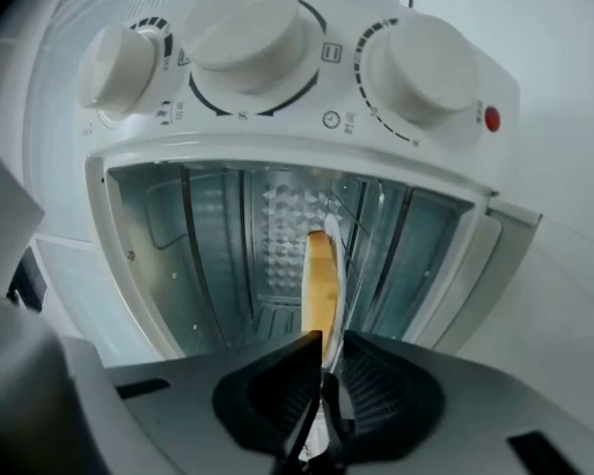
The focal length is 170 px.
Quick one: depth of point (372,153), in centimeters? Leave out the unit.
5.8
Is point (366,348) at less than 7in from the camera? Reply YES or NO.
YES
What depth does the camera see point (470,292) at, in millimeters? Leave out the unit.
84
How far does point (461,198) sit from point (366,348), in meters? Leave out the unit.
0.092
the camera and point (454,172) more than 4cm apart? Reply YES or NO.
YES
